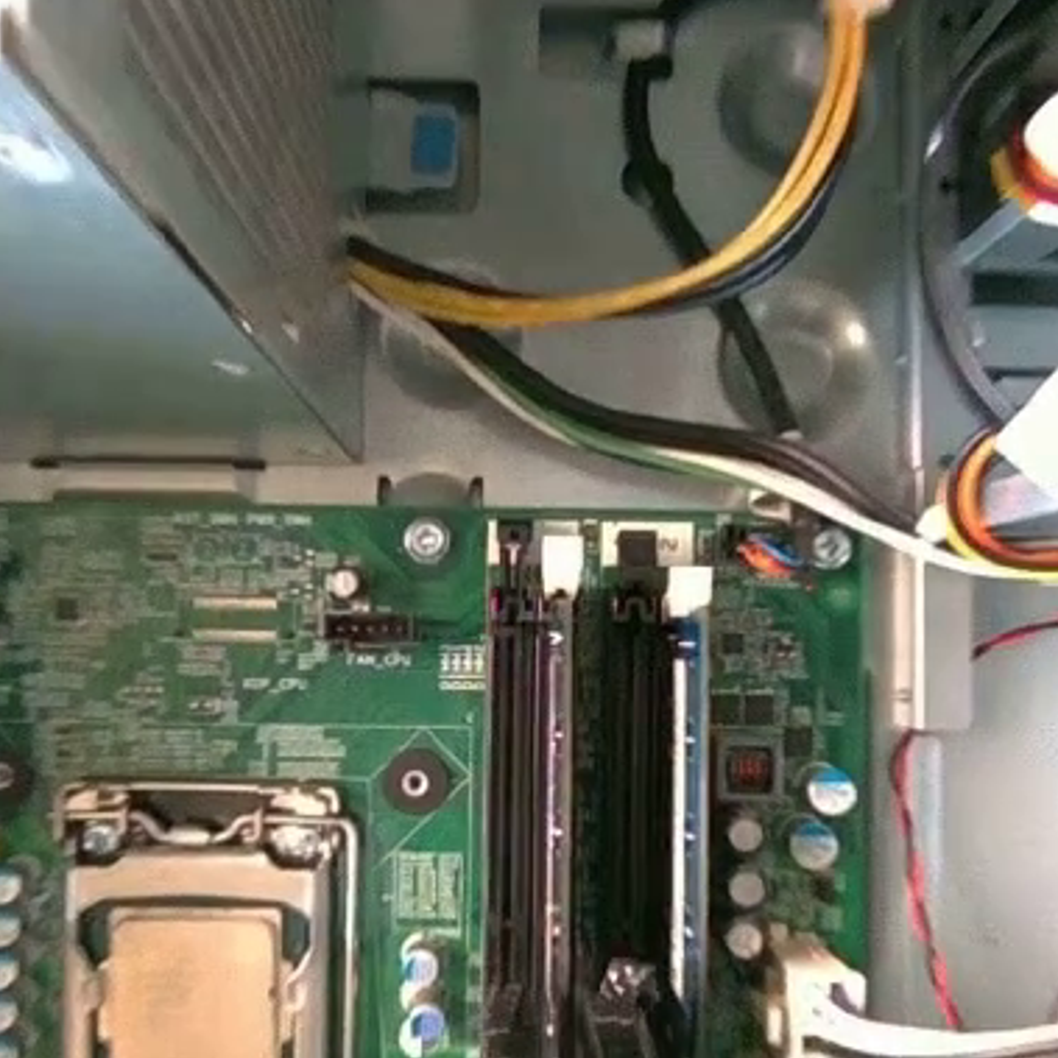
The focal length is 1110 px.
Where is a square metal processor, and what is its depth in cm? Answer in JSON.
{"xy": [194, 972], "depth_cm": 19.3}
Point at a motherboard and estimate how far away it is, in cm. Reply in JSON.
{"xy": [48, 838], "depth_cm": 19.8}
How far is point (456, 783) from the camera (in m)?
0.200
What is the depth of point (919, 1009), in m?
0.209
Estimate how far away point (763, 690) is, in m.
0.200
